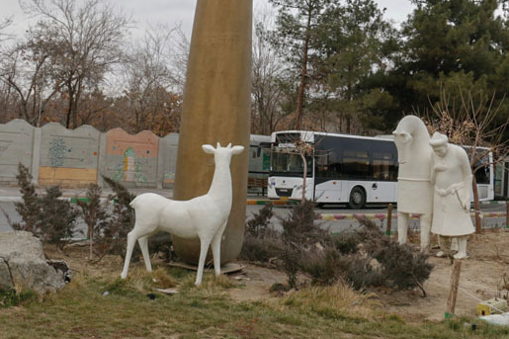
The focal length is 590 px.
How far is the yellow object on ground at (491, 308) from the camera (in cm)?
674.2
